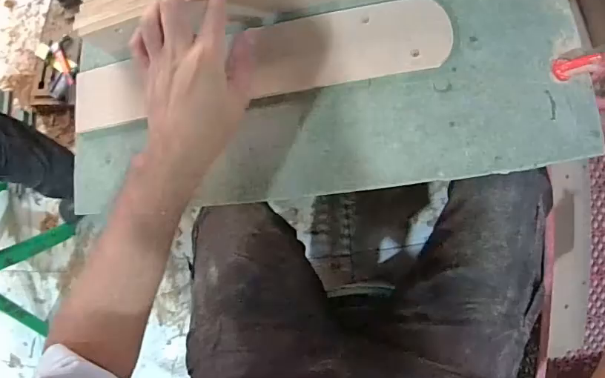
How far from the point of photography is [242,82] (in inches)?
13.45

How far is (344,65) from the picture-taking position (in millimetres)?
381

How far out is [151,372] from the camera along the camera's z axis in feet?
3.429

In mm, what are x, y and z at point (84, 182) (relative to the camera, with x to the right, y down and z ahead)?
(-220, -3, 428)

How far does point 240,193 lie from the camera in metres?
0.401

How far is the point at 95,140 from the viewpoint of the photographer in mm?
425

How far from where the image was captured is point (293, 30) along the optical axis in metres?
0.389

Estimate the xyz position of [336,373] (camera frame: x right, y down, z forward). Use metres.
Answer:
(0.038, 0.192, 0.445)

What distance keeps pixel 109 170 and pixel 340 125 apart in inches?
9.02

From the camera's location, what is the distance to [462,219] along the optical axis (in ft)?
1.658

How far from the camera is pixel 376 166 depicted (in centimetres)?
37.7

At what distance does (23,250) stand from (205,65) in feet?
2.990

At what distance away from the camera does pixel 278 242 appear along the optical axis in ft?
2.010

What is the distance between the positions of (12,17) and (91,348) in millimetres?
1453

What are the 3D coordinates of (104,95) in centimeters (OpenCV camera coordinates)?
(-20.0, -9.2, 42.6)
